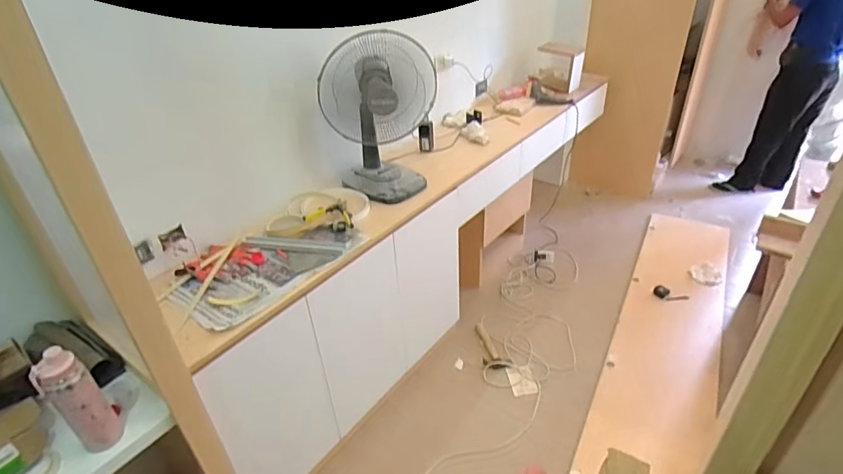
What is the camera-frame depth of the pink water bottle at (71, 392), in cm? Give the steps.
Opposite edges: (42, 352), (118, 441)
Real size across the view ≈ 25.5 cm
Size in pixels = √((118 - 42)² + (441 - 352)²) = 117 px
Focal length ≈ 490 px
Distance = focal length · real size / size in pixels = 490 · 25.5 / 117 = 106.8 cm
